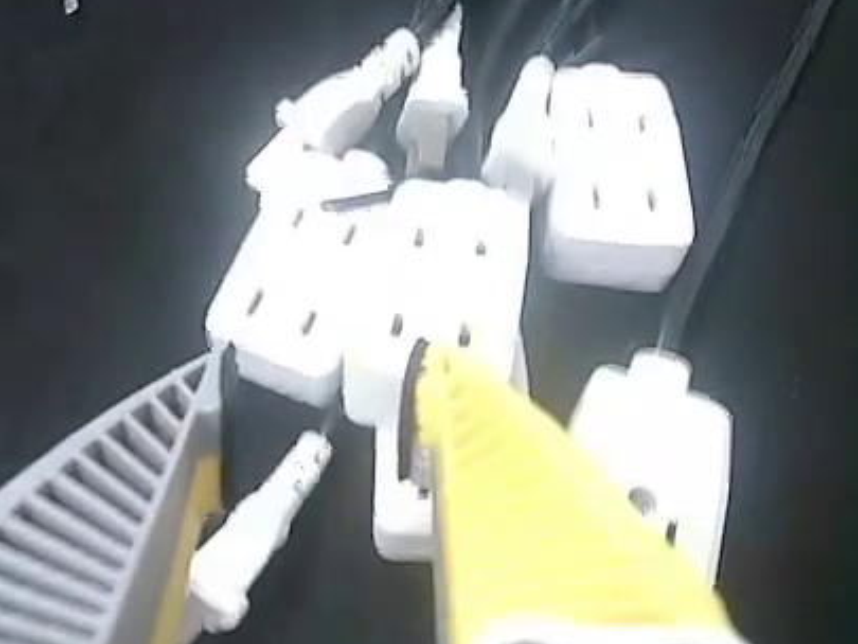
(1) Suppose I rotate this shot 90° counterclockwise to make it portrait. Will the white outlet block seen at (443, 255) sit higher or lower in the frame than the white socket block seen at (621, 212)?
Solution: Lower.
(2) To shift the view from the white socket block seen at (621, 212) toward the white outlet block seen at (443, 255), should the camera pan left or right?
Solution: Left.
